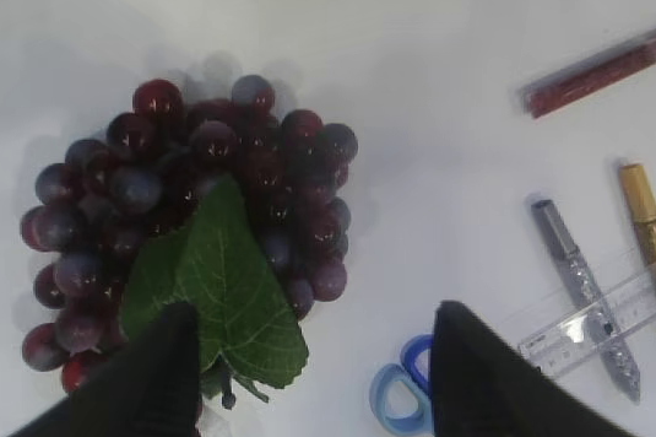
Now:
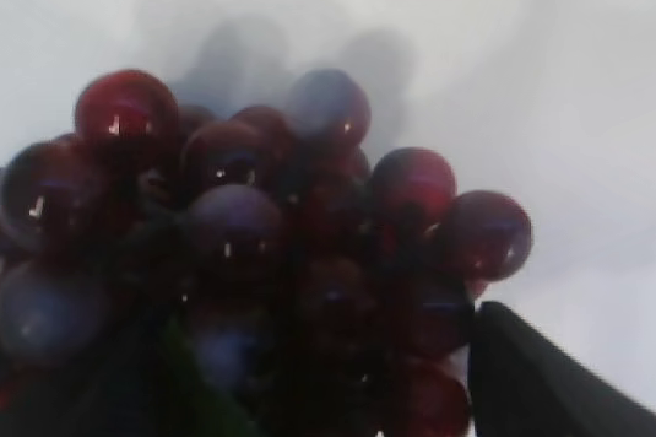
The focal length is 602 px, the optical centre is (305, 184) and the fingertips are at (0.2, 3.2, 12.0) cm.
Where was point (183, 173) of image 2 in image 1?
[185, 128]
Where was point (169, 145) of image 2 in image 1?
[178, 115]
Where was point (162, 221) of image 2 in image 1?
[176, 151]
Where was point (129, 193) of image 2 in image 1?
[161, 137]
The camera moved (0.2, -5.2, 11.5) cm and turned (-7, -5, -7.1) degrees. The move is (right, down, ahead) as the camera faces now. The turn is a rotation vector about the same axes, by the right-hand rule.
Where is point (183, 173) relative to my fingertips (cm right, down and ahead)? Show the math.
In image 1: (185, 128)
Lens distortion: small
With the camera's turn undone = (185, 128) rotated by (7, 5, 7.1) degrees = (249, 43)
Shift in y = 43 − 173 = -130 px
Pixels from centre = 43 − 184 = -141 px
Depth = (focal length × move down − pixels from centre × move ahead) / shift = (602 × (-5.2) − (-141) × 11.5) / (-130) = (-3130.4 − (-1621.5)) / (-130) = -1508.9 / (-130) = 11.6 cm
Right of the camera = (x − centre x) × depth / focal length = (183 − 305) × 11.6 / 602 = -2.4 cm
Down from the camera = (y − centre y) × depth / focal length = (173 − 184) × 11.6 / 602 = -0.2 cm
From the fingertips = (right, down, depth) − fingertips = (-2.4, -0.2, 11.6) − (0.2, 3.2, 12.0) = (-2.6, -3.4, -0.4) cm
Between the fingers? no
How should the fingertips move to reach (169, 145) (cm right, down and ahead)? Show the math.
In image 1: (178, 115)
Lens distortion: small
With the camera's turn undone = (178, 115) rotated by (7, 5, 7.1) degrees = (244, 28)
Shift in y = 28 − 145 = -117 px
Pixels from centre = 28 − 184 = -156 px
Depth = (focal length × move down − pixels from centre × move ahead) / shift = (602 × (-5.2) − (-156) × 11.5) / (-117) = (-3130.4 − (-1794)) / (-117) = -1336.4 / (-117) = 11.4 cm
Right of the camera = (x − centre x) × depth / focal length = (169 − 305) × 11.4 / 602 = -2.6 cm
Down from the camera = (y − centre y) × depth / focal length = (145 − 184) × 11.4 / 602 = -0.7 cm
From the fingertips = (right, down, depth) − fingertips = (-2.6, -0.7, 11.4) − (0.2, 3.2, 12.0) = (-2.8, -3.9, -0.6) cm
Between the fingers? no
